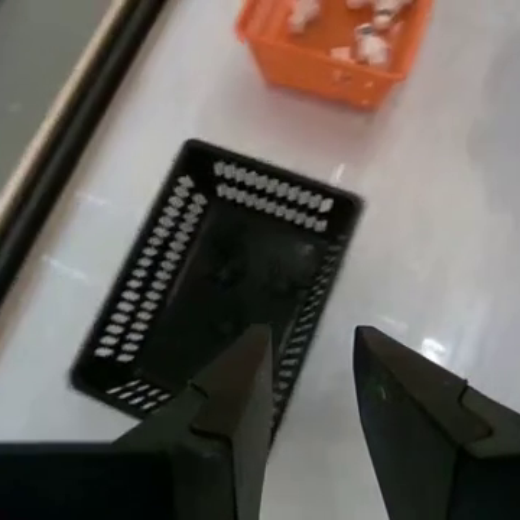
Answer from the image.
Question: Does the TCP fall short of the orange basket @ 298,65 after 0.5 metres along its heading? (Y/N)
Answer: N.

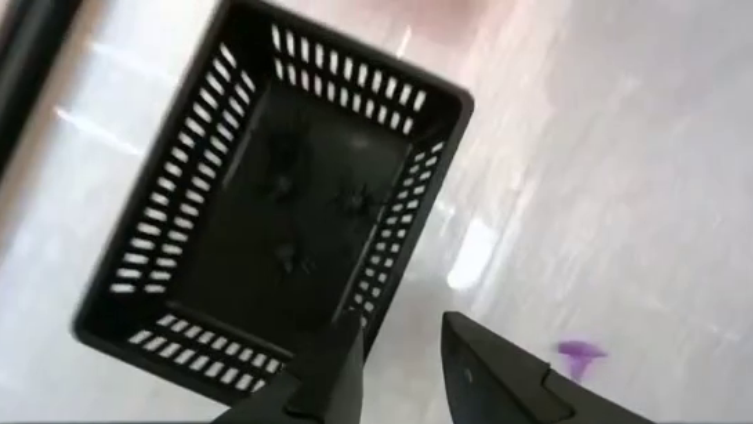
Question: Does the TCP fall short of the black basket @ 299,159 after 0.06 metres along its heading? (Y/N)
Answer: Y.

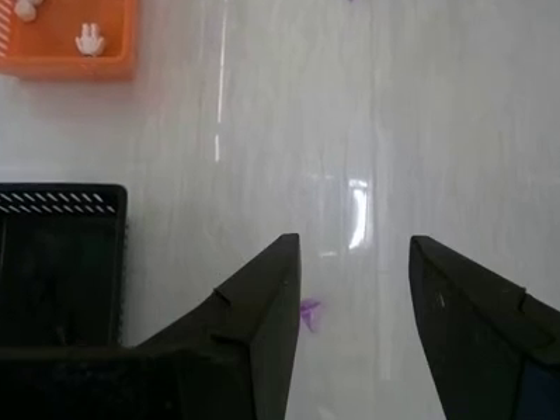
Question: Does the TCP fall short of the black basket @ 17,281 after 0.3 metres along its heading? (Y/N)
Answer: N.

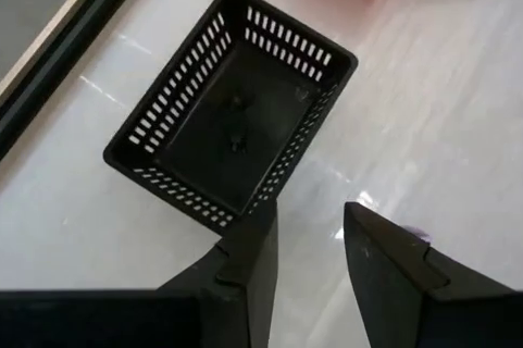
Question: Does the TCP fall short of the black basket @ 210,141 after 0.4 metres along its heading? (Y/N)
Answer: N.

